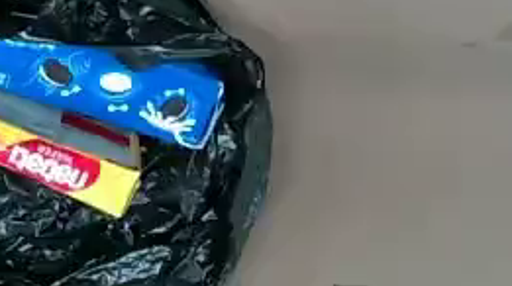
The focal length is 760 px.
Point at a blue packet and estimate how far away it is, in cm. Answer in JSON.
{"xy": [167, 100], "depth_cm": 53.7}
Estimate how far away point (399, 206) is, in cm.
62.8
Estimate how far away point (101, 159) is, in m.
0.518
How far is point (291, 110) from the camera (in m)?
0.605
